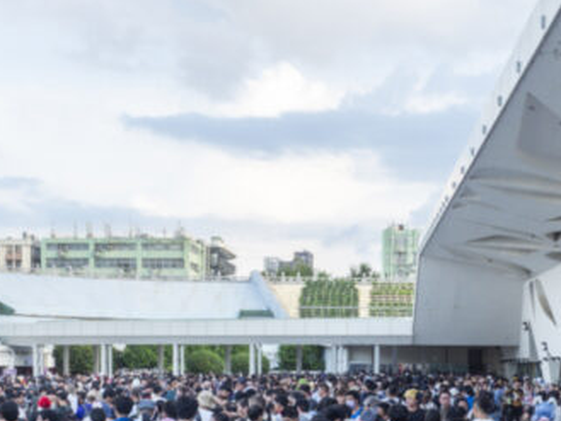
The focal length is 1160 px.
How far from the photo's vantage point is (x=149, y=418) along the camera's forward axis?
10784 millimetres

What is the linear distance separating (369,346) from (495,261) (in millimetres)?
20897

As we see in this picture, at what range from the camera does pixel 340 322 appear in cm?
5748

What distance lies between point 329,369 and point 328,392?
5181 cm

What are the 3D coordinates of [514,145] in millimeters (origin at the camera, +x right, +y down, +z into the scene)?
(4793, -1328, 23567)

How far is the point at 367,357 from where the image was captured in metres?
67.4

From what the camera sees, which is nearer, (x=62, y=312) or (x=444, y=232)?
(x=444, y=232)

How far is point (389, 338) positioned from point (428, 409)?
150ft

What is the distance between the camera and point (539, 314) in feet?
158

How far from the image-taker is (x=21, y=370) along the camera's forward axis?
67628 mm

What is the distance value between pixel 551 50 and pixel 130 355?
63.9m

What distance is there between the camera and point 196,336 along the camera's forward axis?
5886 centimetres

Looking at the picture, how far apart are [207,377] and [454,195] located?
37.8 feet

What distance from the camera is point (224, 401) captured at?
1674cm

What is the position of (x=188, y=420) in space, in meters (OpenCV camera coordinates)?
(-0.76, 1.73, 9.68)

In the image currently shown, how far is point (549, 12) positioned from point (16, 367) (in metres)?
57.0

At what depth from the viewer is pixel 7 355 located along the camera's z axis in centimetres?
6324

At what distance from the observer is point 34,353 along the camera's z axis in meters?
64.6

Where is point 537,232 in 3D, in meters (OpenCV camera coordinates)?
(7.98, 0.69, 35.60)
